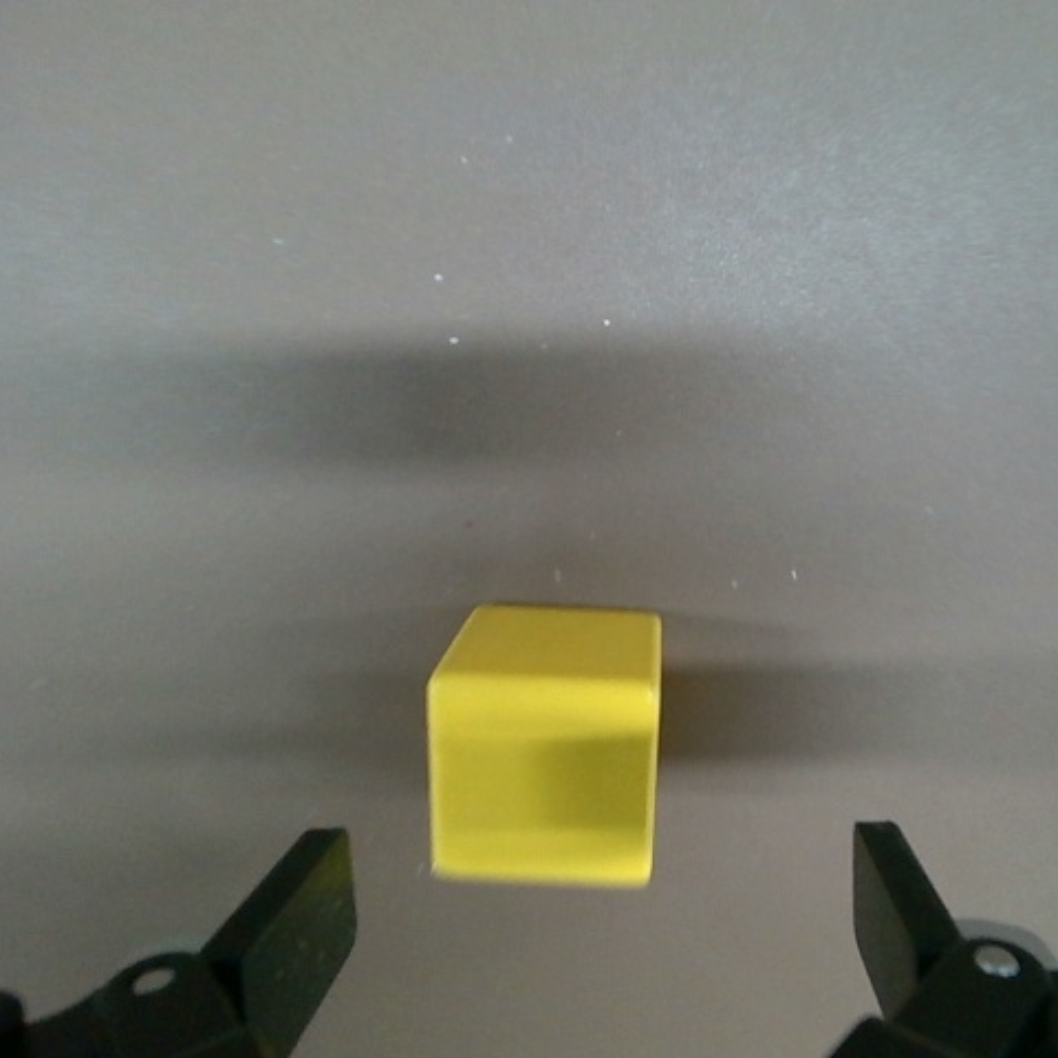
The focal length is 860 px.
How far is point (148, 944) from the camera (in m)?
0.261
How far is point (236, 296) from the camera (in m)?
0.214
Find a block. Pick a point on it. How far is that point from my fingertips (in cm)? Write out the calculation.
Where the fingertips would meet: pixel (603, 843), depth ≈ 16.4 cm
Block: pixel (545, 693), depth ≈ 18.3 cm
Forward = object depth - fingertip depth = 18.3 - 16.4 = 1.9 cm
Right of the fingertips ≈ -1.4 cm
Down from the fingertips ≈ -2.5 cm
Distance = √(forward² + right² + down²) = √(1.9² + (-1.4)² + (-2.5)²) = 3.4 cm
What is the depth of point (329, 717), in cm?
24.1
